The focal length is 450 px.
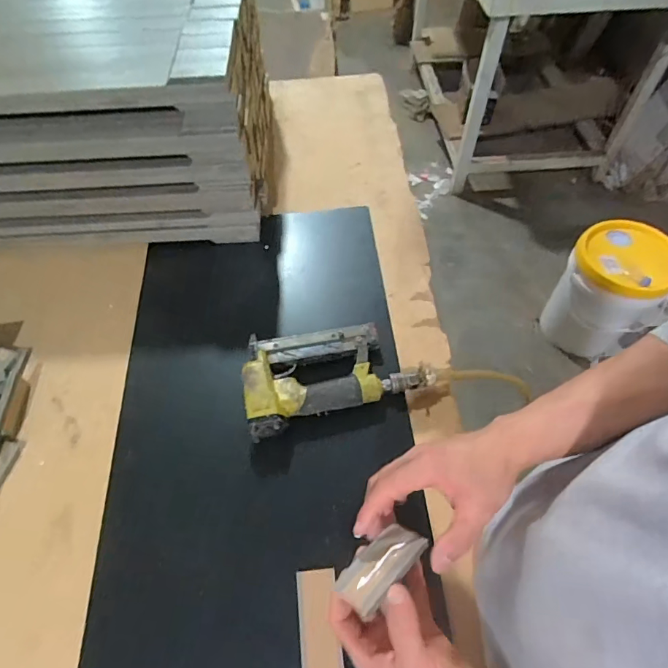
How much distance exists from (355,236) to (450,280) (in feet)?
3.991

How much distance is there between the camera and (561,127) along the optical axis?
238.9cm

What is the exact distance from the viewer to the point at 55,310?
2.278 ft

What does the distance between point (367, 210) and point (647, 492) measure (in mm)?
611

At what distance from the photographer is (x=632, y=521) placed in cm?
26.6

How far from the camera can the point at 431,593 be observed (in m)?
0.379

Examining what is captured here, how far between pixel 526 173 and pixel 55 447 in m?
2.125

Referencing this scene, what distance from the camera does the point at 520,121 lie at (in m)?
2.265

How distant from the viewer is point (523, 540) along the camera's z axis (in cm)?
37.6

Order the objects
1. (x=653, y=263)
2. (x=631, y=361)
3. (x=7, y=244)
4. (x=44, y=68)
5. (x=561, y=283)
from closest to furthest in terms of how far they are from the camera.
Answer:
(x=631, y=361) < (x=44, y=68) < (x=7, y=244) < (x=653, y=263) < (x=561, y=283)

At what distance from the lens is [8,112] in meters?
0.609

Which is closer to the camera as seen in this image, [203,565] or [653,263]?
[203,565]

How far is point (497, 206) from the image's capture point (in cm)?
207.8

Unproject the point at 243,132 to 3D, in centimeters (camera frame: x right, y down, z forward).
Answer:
(-12.4, -27.1, 63.8)

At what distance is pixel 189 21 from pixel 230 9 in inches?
2.43

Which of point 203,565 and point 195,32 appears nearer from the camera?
point 203,565

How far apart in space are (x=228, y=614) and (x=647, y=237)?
153.8 cm

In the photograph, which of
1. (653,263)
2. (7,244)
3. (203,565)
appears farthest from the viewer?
(653,263)

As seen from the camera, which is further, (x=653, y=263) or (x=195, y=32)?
(x=653, y=263)

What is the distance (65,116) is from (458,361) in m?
1.222

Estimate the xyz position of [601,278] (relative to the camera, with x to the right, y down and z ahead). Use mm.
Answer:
(785, -155, 1337)

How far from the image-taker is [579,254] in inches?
54.52

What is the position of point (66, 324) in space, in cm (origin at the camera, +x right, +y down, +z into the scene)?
(-41.0, -1.1, 68.4)
